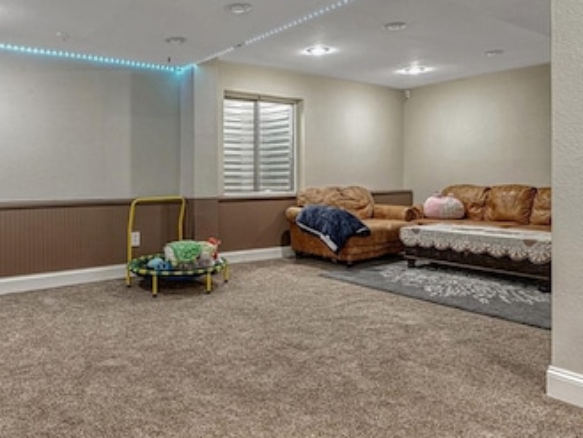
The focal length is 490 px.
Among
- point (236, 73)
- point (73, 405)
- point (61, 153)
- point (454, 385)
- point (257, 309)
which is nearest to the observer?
point (73, 405)

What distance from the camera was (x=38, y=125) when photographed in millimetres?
4548

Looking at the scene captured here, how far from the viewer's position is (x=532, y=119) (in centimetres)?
659

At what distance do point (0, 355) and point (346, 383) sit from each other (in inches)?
80.5

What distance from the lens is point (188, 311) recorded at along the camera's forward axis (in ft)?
12.8

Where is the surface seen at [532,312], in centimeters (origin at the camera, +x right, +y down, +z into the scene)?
(179, 69, 407)

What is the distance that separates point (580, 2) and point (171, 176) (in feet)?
14.1

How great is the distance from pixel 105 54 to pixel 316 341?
3543mm

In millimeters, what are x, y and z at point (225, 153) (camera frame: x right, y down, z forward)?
(-867, -849, 6100)

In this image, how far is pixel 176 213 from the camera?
556 centimetres

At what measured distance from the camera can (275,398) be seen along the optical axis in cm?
244

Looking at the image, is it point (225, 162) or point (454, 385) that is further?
point (225, 162)

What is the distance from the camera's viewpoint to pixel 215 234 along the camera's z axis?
5.73 m

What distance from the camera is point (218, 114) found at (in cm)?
565

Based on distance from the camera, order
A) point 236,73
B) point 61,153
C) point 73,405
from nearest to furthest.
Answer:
point 73,405, point 61,153, point 236,73

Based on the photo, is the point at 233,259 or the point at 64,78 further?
the point at 233,259

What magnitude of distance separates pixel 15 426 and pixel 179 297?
7.62ft

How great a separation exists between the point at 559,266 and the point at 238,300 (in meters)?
2.50

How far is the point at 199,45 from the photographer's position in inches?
178

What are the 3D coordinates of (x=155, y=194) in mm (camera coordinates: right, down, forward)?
(-1613, -297, 5500)

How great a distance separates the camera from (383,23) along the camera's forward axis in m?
4.27

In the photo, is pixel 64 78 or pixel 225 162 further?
pixel 225 162

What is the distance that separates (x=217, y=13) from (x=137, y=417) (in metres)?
2.89
